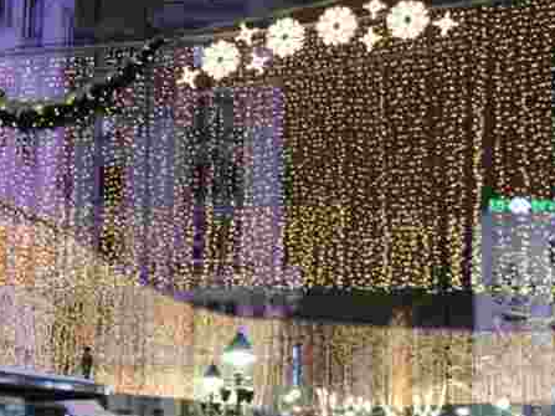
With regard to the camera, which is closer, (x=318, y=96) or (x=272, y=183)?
(x=318, y=96)

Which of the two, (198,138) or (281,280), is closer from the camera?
(281,280)

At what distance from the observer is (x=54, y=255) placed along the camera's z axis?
34.6 meters

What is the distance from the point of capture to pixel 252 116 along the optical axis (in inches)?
1365

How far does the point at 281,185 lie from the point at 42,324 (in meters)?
13.7

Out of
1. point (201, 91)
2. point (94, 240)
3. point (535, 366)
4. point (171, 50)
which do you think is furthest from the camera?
point (535, 366)

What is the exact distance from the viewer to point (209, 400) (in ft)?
129

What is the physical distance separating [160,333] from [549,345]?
125 ft

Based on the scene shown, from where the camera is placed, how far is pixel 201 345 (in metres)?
53.6

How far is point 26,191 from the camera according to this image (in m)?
33.3

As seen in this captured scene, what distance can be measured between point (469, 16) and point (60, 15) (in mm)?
29337

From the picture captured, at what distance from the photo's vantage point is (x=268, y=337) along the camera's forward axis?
7808cm

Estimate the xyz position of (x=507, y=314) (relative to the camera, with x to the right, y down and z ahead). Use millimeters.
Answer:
(15749, 7404, 76277)

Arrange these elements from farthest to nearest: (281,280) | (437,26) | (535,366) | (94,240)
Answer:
1. (535,366)
2. (94,240)
3. (281,280)
4. (437,26)

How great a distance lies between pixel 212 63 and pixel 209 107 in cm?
2035

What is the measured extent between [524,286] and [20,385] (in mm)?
16701

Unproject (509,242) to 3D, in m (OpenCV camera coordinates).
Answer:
(16.47, 2.52, 79.16)

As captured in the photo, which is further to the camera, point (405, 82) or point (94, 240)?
point (94, 240)

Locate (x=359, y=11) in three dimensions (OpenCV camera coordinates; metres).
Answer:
(1.11, -2.70, 15.19)

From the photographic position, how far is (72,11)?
42559 millimetres

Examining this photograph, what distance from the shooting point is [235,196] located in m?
38.7

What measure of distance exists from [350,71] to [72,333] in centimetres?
2569

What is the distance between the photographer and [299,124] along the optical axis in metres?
20.5
